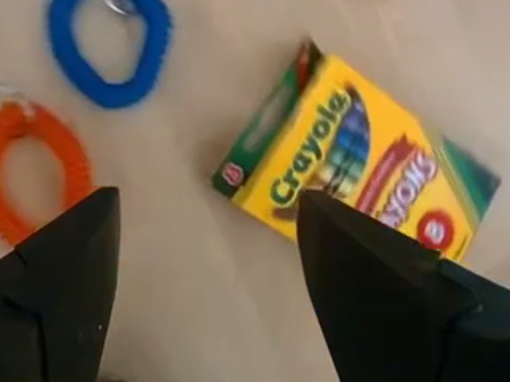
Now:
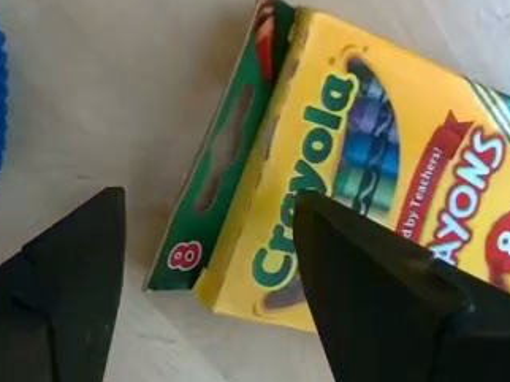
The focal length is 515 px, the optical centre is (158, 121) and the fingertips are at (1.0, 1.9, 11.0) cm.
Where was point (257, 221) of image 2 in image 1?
[278, 162]
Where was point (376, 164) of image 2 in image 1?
[354, 150]
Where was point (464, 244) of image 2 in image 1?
[403, 222]
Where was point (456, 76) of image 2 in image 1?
[410, 115]
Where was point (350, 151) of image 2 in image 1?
[340, 138]
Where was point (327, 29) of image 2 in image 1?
[337, 66]
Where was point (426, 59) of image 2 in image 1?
[393, 99]
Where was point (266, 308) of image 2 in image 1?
[274, 217]
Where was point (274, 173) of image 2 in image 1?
[294, 138]
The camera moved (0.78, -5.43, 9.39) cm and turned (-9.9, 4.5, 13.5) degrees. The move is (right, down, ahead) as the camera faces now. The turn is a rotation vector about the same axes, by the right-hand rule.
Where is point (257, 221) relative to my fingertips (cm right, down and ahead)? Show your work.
In image 1: (278, 162)
Lens distortion: small
With the camera's turn undone = (278, 162) rotated by (9.9, -4.5, -13.5) degrees = (233, 49)
Parallax in y = 49 - 221 = -172 px
Pixels from centre = 49 - 121 = -72 px
Depth = (focal length · move down - pixels from centre · move ahead) / parallax = (515 · (-5.43) - (-72) · 9.39) / (-172) = (-2796.45 - (-676.08)) / (-172) = -2120.37 / (-172) = 12.3 cm
Right of the camera = (x - centre x) · depth / focal length = (257 - 158) · 12.3 / 515 = 2.4 cm
Down from the camera = (y - centre y) · depth / focal length = (221 - 121) · 12.3 / 515 = 2.4 cm
Offset = (right, down, depth) - fingertips = (2.4, 2.4, 12.3) - (1.0, 1.9, 11.0) = (1.4, 0.5, 1.3) cm
Between the fingers? maybe
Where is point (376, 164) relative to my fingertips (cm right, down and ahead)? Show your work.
In image 1: (354, 150)
Lens distortion: small
With the camera's turn undone = (354, 150) rotated by (9.9, -4.5, -13.5) degrees = (302, 20)
Parallax in y = 20 - 164 = -144 px
Pixels from centre = 20 - 121 = -101 px
Depth = (focal length · move down - pixels from centre · move ahead) / parallax = (515 · (-5.43) - (-101) · 9.39) / (-144) = (-2796.45 - (-948.39)) / (-144) = -1848.06 / (-144) = 12.8 cm
Right of the camera = (x - centre x) · depth / focal length = (376 - 158) · 12.8 / 515 = 5.4 cm
Down from the camera = (y - centre y) · depth / focal length = (164 - 121) · 12.8 / 515 = 1.1 cm
Offset = (right, down, depth) - fingertips = (5.4, 1.1, 12.8) - (1.0, 1.9, 11.0) = (4.4, -0.8, 1.8) cm
Between the fingers? no
